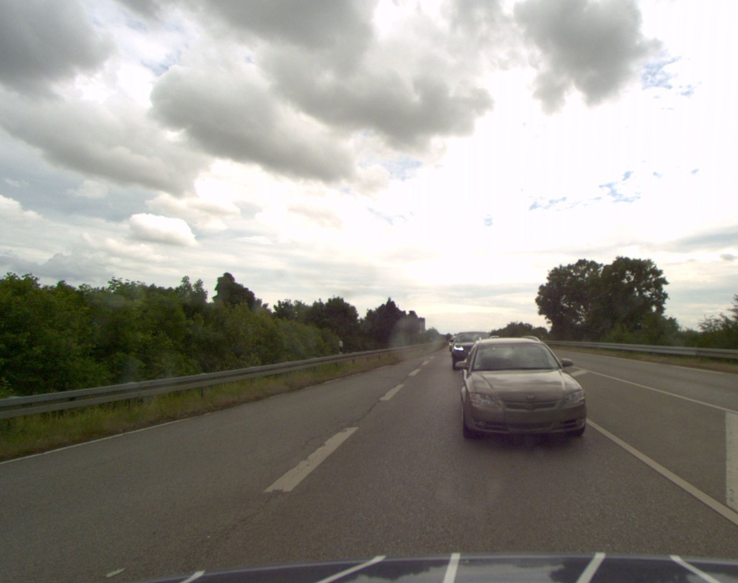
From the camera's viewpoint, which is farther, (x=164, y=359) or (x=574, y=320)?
(x=574, y=320)

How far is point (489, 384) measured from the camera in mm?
6027

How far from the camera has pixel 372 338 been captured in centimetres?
7541

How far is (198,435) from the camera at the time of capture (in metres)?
8.19

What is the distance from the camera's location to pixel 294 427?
824 centimetres

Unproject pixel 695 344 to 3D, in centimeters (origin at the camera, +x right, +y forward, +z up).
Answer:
(1538, 1734, -233)

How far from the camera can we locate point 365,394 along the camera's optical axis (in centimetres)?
1207

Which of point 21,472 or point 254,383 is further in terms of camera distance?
point 254,383

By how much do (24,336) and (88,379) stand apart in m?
2.63

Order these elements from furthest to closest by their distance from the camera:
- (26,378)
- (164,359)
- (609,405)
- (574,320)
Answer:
(574,320) → (164,359) → (26,378) → (609,405)

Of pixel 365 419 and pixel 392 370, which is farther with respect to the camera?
pixel 392 370

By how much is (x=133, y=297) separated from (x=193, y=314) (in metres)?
5.54

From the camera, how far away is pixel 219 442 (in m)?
7.50

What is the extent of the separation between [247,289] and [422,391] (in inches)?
1172

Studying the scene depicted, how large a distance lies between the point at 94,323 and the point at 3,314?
12.2ft

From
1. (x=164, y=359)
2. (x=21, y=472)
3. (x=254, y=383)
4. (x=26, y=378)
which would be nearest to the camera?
(x=21, y=472)

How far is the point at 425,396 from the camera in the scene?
11.2 m

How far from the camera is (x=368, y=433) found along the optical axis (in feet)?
24.0

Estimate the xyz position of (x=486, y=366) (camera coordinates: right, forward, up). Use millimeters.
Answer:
(2491, 8501, -1553)

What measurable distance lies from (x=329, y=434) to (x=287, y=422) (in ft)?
5.34

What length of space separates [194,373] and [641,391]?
21.8m

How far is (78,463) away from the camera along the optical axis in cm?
689

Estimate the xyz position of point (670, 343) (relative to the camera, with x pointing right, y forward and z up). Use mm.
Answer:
(16169, 19988, -2610)
